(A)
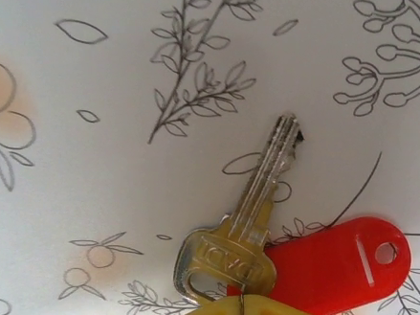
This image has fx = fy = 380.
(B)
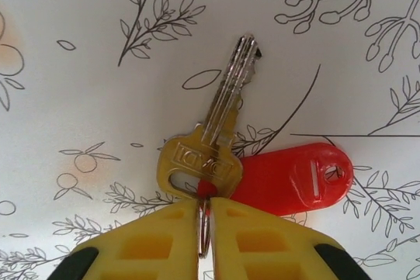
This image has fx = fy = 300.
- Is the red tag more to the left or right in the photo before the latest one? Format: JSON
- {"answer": "right"}
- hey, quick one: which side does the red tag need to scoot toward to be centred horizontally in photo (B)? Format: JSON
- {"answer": "left"}
